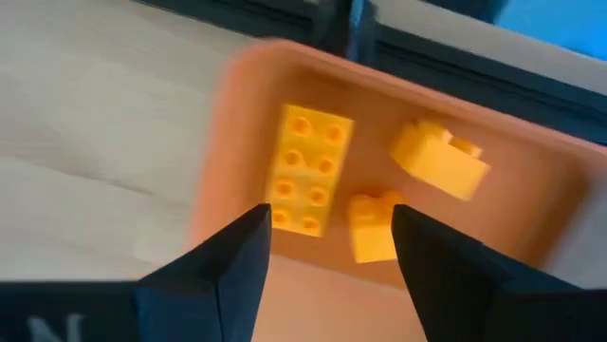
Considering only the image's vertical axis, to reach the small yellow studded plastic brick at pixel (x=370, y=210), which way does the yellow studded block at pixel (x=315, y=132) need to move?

Down

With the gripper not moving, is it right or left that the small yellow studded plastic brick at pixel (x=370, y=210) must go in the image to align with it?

Left

